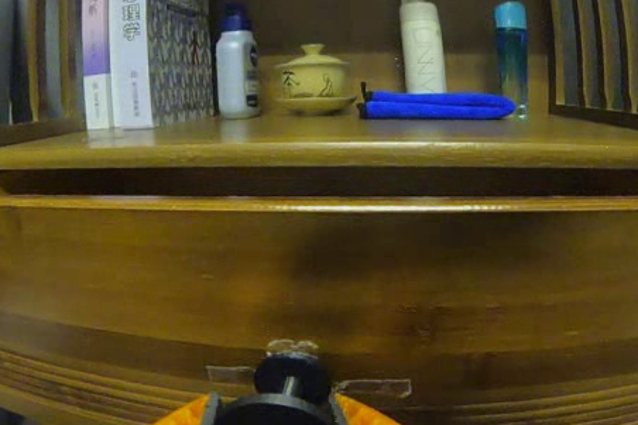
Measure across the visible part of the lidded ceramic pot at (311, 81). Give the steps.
Physical size ≈ 7.1 cm
Opposite edges: (278, 79), (347, 79)
Size in pixels = 347 - 278 = 69 px
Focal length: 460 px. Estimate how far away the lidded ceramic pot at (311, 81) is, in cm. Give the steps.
Distance = focal length * physical size / size in pixels = 460 * 7.1 / 69 = 47.3 cm
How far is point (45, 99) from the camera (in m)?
0.399
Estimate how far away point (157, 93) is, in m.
0.411
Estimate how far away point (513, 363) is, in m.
0.151
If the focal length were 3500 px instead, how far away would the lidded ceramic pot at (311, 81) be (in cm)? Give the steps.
Distance = focal length * physical size / size in pixels = 3500 * 7.1 / 69 = 360.1 cm
